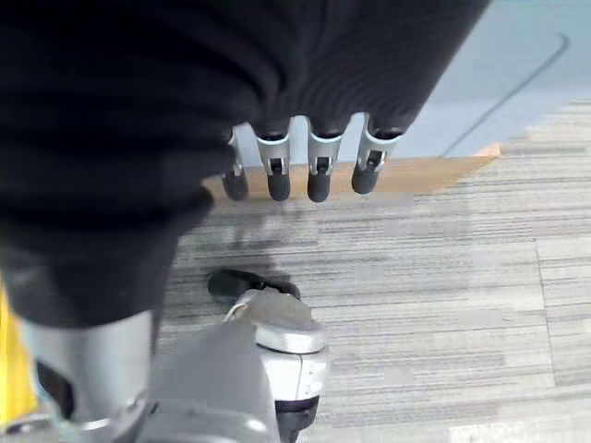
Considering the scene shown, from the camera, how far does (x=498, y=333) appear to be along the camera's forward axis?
622mm

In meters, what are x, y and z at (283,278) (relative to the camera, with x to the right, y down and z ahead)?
(0.006, 0.090, 0.626)

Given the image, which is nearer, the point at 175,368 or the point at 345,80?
the point at 345,80

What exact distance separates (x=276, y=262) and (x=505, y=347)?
1.696 ft

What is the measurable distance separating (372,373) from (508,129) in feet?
1.62

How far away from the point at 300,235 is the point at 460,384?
0.45m

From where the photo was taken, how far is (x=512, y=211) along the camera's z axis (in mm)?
656

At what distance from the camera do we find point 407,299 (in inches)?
24.84

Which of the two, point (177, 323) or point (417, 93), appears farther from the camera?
point (177, 323)

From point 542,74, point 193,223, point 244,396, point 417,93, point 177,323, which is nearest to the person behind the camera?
point 193,223

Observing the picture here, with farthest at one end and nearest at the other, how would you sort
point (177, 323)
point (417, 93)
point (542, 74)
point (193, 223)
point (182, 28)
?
point (177, 323) → point (542, 74) → point (417, 93) → point (193, 223) → point (182, 28)

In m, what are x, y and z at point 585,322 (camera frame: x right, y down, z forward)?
(0.661, 0.186, 0.622)

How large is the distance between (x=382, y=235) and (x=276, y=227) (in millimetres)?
235

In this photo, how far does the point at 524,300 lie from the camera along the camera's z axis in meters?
0.63

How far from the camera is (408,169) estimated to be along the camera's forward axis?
0.51 meters

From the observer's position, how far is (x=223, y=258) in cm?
60.6

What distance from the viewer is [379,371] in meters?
0.61

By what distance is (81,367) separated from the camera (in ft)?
0.21

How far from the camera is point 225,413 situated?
0.14m

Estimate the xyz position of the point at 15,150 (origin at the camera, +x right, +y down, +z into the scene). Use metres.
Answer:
(-0.037, -0.012, 0.040)

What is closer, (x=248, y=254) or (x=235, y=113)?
(x=235, y=113)

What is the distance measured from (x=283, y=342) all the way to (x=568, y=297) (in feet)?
2.36

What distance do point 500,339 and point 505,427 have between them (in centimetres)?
17.7
